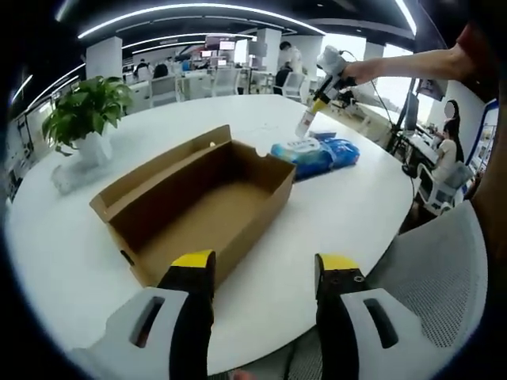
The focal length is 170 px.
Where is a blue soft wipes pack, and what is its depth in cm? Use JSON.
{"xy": [314, 156], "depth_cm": 40.0}
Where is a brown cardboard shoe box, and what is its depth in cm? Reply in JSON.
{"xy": [208, 194], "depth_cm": 33.7}
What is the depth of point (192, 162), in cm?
28.0
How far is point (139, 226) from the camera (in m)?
0.217
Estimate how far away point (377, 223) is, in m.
0.315
